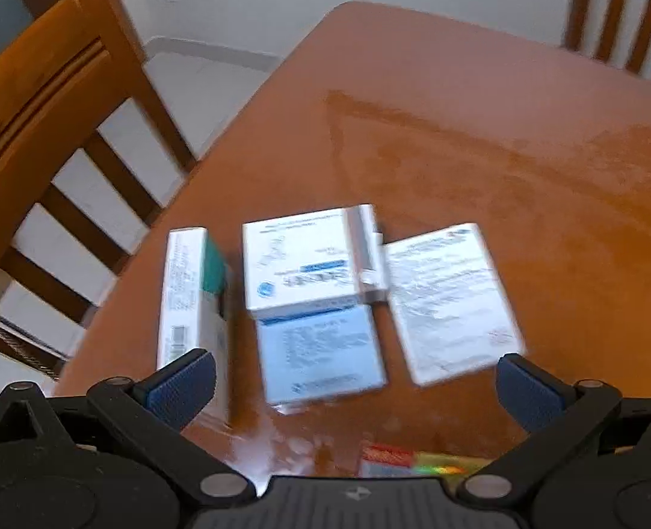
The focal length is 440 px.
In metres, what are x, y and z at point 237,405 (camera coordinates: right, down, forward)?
(-0.058, 0.092, 0.278)

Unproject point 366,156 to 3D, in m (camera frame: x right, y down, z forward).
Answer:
(0.033, -0.088, 0.358)

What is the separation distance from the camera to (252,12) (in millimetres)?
1317

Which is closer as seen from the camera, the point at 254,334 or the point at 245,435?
the point at 245,435

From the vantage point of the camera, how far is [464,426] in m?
0.25

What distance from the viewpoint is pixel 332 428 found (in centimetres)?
26.4

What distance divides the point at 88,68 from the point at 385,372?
1.435 ft

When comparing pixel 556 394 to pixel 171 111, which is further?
pixel 171 111

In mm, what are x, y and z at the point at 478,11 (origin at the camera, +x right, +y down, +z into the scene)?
(362, -616, 921)

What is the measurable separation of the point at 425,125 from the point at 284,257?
0.18m

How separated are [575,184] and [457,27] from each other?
0.23 m

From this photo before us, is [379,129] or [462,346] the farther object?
[379,129]

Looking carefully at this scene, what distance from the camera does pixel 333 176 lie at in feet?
1.16

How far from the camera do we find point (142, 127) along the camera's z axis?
1.51 m

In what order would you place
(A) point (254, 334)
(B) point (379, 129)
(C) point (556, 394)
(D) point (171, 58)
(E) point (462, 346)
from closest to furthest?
1. (C) point (556, 394)
2. (E) point (462, 346)
3. (A) point (254, 334)
4. (B) point (379, 129)
5. (D) point (171, 58)

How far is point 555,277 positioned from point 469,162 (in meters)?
0.12

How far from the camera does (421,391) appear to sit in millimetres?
266

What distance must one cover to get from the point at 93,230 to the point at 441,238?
0.43 meters

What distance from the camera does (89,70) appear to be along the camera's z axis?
1.365 feet

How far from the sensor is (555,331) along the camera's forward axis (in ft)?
0.89

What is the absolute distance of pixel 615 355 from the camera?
25.4 cm

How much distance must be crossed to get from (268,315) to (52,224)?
1459 millimetres

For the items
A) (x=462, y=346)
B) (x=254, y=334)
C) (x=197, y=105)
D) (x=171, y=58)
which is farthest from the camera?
(x=171, y=58)
